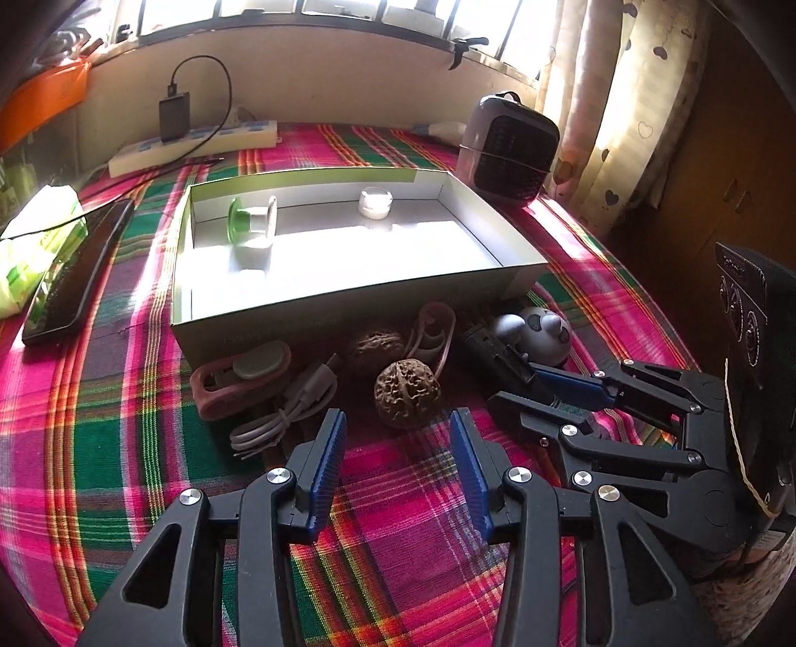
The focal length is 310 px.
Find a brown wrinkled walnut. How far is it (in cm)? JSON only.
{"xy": [407, 393], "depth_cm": 12.5}
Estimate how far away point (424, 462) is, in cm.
13.3
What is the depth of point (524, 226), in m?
0.32
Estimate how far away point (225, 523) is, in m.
0.06
